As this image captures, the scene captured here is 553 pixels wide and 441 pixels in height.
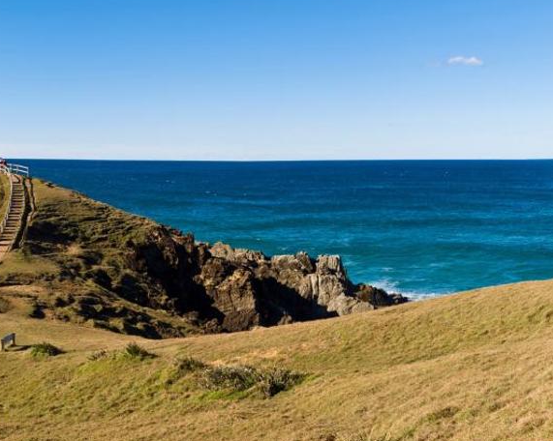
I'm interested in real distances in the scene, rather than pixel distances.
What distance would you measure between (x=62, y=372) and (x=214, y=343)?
270 inches

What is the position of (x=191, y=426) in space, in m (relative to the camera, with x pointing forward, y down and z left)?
(17.88, 6.31, 2.60)

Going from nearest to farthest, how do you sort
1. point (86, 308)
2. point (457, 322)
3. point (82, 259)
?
1. point (457, 322)
2. point (86, 308)
3. point (82, 259)

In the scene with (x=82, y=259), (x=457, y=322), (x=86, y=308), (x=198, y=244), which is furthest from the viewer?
(x=198, y=244)

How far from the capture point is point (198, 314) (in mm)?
43608

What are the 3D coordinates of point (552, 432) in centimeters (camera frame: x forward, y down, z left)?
(1205, 437, -568)

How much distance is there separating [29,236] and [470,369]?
136 ft

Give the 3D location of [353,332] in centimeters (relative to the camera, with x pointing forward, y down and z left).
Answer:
(2640, 504, -349)

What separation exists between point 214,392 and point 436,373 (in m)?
7.76

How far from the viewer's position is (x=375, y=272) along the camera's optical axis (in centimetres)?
7206

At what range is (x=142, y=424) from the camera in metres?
19.2

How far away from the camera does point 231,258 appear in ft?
194

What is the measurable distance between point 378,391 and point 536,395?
512 cm

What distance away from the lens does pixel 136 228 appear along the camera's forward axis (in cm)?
5593

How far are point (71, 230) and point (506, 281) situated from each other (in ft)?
155

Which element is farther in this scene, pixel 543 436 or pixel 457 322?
pixel 457 322

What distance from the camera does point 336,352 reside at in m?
24.7

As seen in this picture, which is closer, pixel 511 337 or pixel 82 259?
pixel 511 337

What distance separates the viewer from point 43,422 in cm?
2075

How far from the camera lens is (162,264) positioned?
51860mm

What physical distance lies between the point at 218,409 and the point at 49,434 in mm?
5553

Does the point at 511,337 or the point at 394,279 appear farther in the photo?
the point at 394,279

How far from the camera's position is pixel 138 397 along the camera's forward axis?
21844 mm
